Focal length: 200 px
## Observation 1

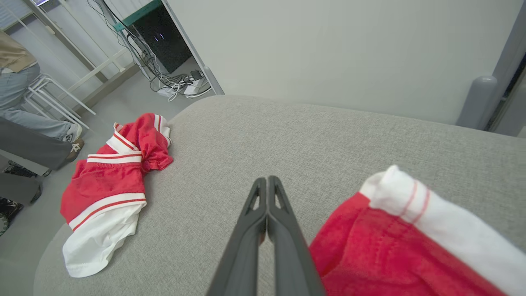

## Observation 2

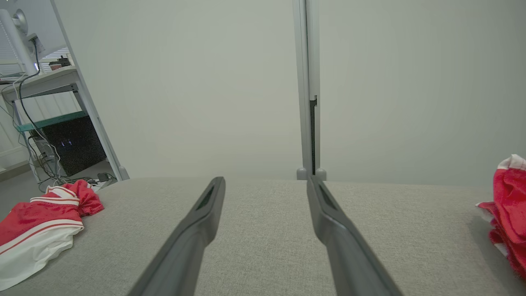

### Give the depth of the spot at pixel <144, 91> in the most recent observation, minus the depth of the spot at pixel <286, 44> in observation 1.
0.236 meters.

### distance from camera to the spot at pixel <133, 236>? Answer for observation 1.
0.259 meters.

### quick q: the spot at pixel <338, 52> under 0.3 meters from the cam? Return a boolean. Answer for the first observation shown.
False

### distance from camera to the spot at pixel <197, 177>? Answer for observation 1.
0.293 meters.

